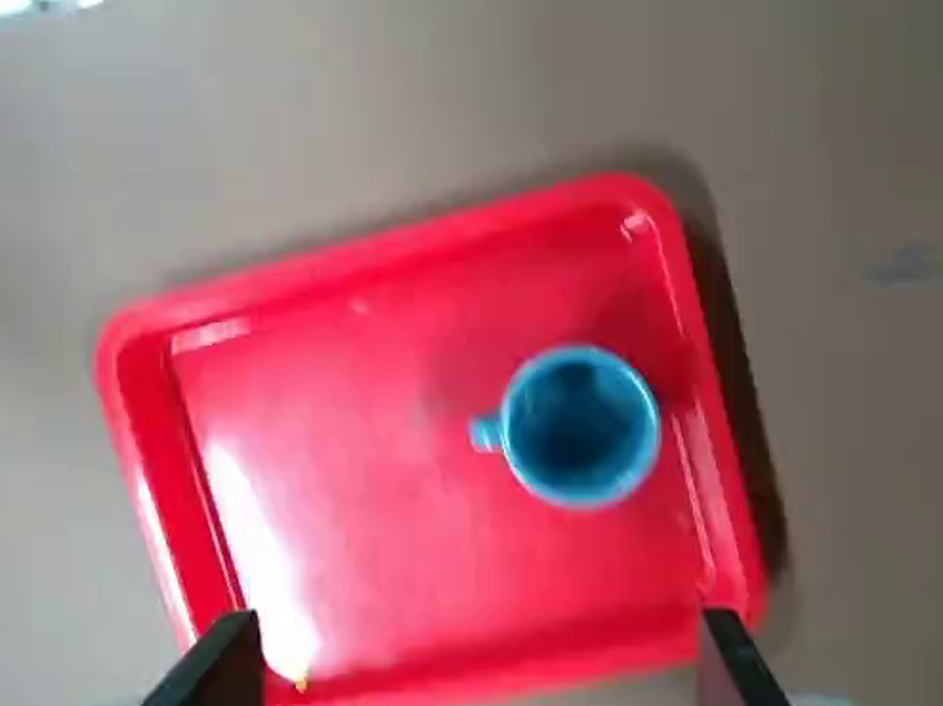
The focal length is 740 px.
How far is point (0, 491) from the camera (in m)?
0.456
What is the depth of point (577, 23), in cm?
39.6
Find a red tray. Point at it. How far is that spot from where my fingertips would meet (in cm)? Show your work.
Where the fingertips would meet: at (487, 615), depth ≈ 15.6 cm
Red tray: at (293, 399), depth ≈ 43.3 cm
Forward = object depth − fingertip depth = 43.3 − 15.6 = 27.7 cm
Right of the fingertips ≈ -12.9 cm
Down from the fingertips ≈ -2.9 cm
Total distance = √(forward² + right² + down²) = √(27.7² + (-12.9)² + (-2.9)²) = 30.7 cm
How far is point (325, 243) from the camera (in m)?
0.421
